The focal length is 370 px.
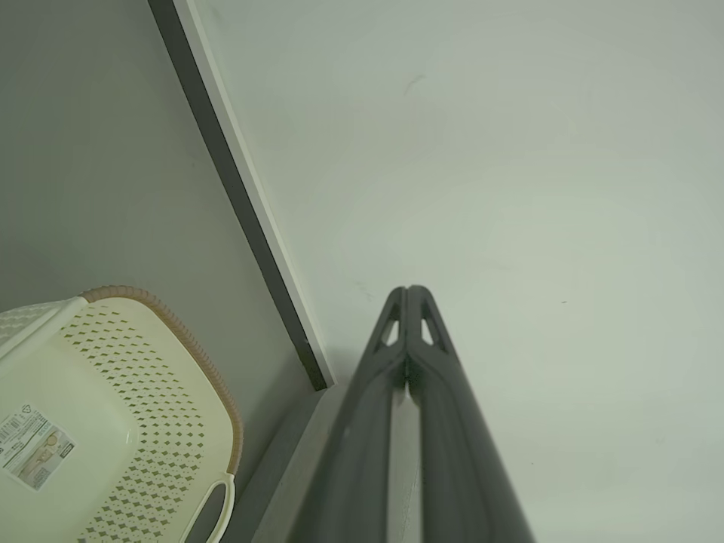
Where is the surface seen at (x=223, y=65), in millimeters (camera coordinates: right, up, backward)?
(-199, 297, -537)

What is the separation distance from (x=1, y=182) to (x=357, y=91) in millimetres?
403

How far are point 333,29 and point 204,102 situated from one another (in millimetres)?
241

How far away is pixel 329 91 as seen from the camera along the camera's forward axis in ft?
1.71

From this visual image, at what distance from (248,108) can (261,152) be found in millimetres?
67

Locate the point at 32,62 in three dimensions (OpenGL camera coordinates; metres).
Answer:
(-0.346, 0.219, -0.395)

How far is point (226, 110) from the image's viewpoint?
0.59 metres

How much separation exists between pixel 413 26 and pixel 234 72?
26.6cm

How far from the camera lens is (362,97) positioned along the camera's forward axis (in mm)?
510

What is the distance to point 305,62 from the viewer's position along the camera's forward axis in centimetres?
50.7

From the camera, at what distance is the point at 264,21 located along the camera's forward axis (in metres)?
0.48

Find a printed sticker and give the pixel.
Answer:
(27, 447)

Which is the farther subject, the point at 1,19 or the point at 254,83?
the point at 254,83

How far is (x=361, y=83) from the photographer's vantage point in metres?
0.50

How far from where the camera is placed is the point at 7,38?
0.37 meters

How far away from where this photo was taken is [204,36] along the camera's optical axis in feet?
1.69
